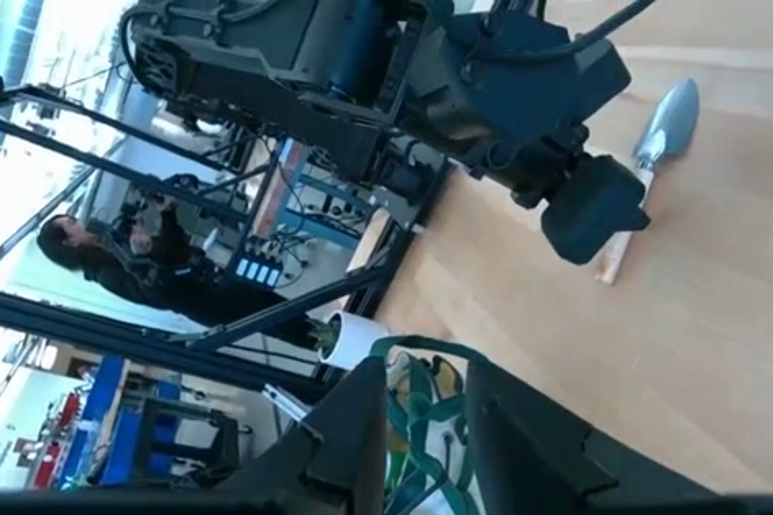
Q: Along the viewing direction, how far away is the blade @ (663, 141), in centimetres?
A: ~40.1 centimetres.
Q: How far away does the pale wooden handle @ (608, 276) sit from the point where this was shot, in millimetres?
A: ~419 millimetres.
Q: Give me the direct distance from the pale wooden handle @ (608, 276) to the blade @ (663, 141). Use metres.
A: ~0.109 metres.
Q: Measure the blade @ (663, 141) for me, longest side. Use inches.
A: ~2.8 inches.
